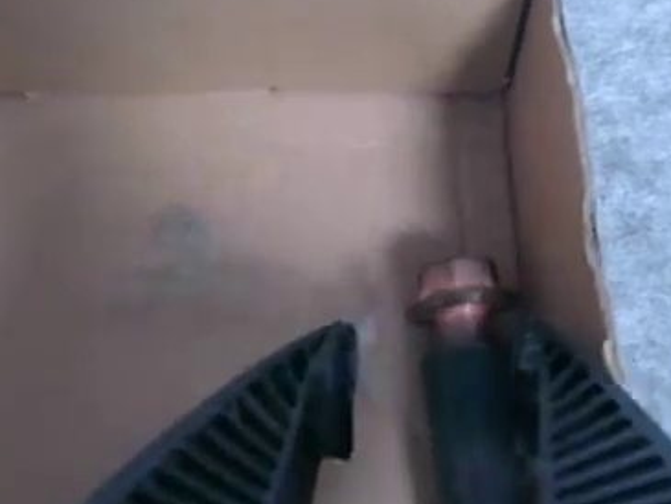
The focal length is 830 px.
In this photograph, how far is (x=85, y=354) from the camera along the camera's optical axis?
0.542 ft

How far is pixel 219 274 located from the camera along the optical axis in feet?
0.551

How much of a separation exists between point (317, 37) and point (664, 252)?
83 mm

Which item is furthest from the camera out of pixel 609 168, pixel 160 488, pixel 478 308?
pixel 609 168

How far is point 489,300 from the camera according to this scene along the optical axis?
14.6 cm

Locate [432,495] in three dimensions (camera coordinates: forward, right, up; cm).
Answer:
(15.2, 1.8, -4.4)

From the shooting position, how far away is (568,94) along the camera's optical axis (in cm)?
12.7

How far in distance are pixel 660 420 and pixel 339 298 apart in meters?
0.066

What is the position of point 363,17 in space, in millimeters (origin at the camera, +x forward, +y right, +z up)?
(150, 5, 43)

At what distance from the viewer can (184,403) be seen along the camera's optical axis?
16.1 cm

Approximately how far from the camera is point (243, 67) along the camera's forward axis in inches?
6.59

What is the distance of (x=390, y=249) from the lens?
16.7 centimetres

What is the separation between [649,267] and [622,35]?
0.182ft

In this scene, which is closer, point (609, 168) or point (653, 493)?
point (653, 493)

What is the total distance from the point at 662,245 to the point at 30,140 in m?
0.133

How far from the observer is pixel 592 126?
175mm

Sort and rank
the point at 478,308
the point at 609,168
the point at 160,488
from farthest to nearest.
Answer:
the point at 609,168
the point at 478,308
the point at 160,488

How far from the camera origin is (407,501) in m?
0.152

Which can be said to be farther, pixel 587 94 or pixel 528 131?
pixel 587 94

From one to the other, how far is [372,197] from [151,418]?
0.195 ft

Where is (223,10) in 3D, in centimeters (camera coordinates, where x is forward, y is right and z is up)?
(14.9, -2.0, 4.3)

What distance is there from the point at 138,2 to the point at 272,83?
0.115 ft

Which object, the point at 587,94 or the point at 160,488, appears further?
the point at 587,94
